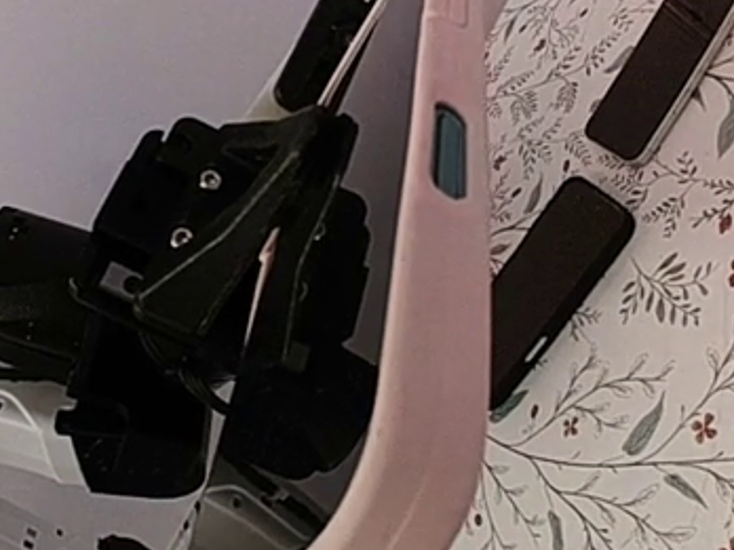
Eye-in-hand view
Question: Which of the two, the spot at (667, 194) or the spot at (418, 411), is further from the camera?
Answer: spot at (667, 194)

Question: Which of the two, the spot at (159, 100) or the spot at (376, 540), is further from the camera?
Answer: spot at (159, 100)

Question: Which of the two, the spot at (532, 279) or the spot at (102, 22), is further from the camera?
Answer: spot at (102, 22)

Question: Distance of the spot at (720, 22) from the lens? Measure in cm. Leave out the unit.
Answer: 38.5

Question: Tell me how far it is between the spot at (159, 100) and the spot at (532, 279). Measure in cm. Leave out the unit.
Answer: 39.3

